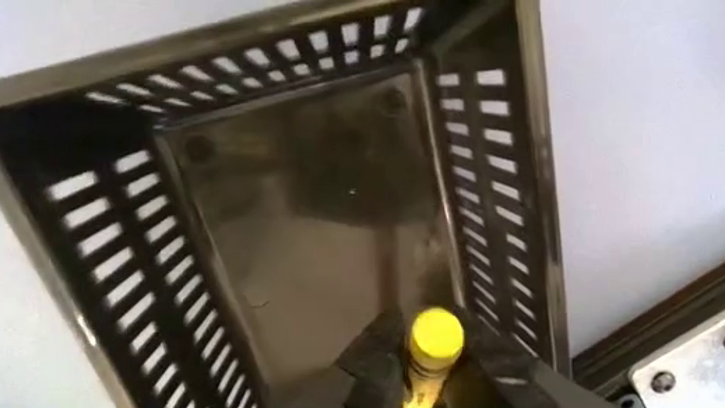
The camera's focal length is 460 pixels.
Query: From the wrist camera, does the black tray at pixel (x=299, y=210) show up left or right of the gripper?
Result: Pretty sure it's left.
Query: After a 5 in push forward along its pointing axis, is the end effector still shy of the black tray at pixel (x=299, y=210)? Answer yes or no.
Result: No
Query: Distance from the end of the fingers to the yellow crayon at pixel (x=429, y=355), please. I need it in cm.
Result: The fingertips are 3.2 cm from the yellow crayon at pixel (x=429, y=355).
